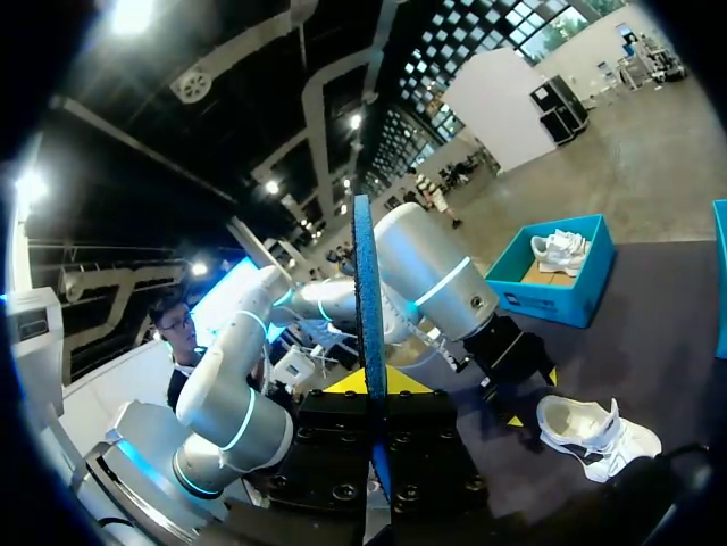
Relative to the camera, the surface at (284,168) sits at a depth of 569 centimeters.
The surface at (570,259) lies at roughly 55 centimeters from the camera.
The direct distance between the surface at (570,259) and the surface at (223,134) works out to 581 centimeters.
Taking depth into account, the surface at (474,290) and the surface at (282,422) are 35 centimeters apart.
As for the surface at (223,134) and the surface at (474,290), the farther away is the surface at (223,134).
